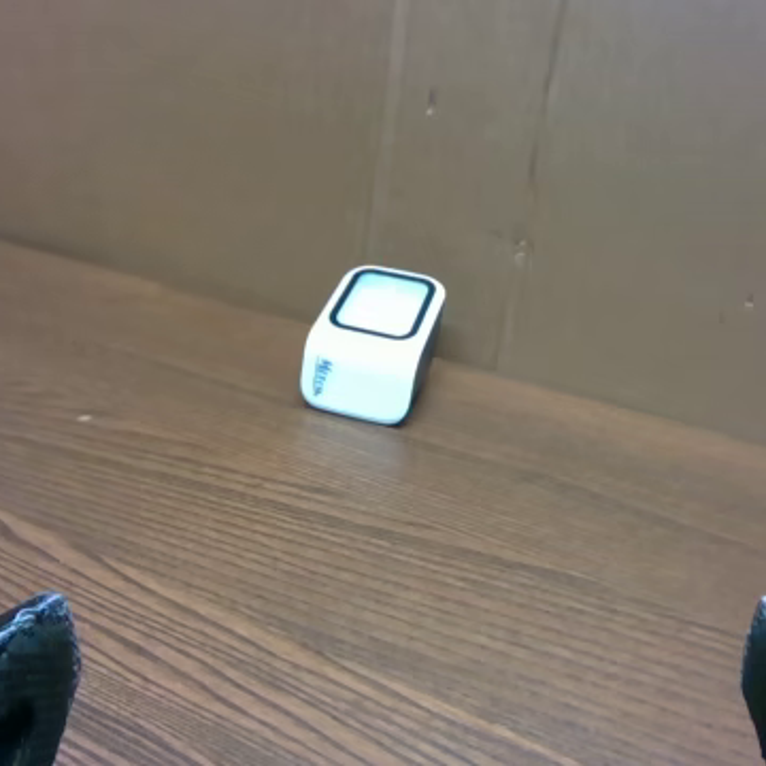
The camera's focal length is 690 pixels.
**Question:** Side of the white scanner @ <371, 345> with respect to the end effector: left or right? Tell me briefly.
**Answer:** That's left.

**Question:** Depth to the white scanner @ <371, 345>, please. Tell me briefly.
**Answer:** Close to 523 millimetres.

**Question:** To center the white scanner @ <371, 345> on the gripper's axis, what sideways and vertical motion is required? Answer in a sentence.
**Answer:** It's 29 millimetres to the left and 122 millimetres down in the gripper's frame.

